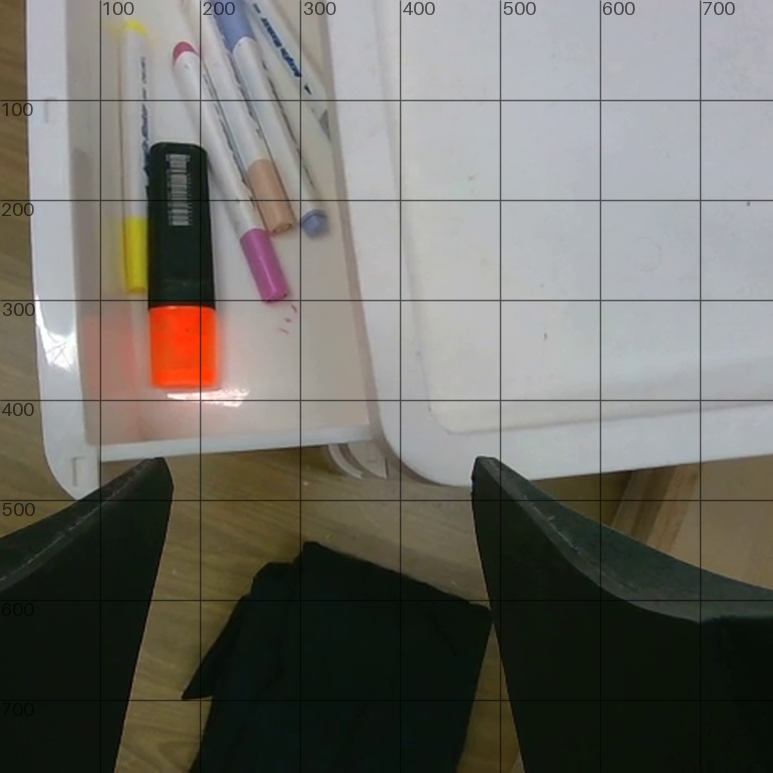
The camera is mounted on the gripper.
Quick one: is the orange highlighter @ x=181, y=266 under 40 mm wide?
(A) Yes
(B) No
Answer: A
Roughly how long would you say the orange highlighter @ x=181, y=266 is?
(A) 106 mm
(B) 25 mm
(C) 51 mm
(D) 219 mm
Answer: A
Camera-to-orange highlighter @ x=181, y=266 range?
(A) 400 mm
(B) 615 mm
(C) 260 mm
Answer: C
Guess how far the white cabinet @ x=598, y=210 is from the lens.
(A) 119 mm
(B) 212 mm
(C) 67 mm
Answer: B
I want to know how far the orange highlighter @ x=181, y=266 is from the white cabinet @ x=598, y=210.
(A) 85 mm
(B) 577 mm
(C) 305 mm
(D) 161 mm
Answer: D
